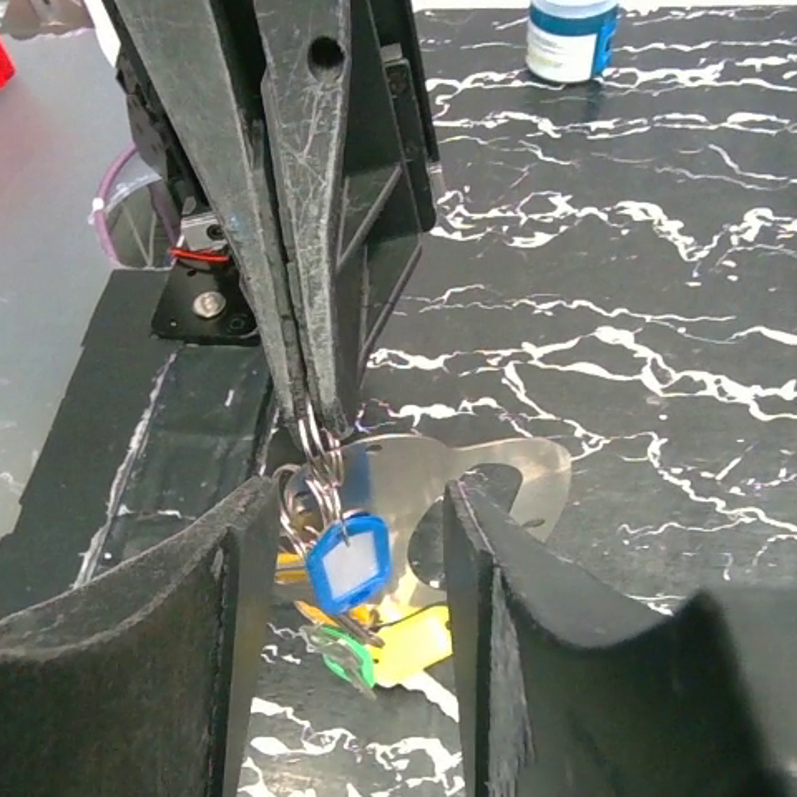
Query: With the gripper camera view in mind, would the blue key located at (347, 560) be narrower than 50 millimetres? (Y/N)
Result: Y
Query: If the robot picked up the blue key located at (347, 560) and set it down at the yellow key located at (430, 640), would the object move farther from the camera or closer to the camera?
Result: farther
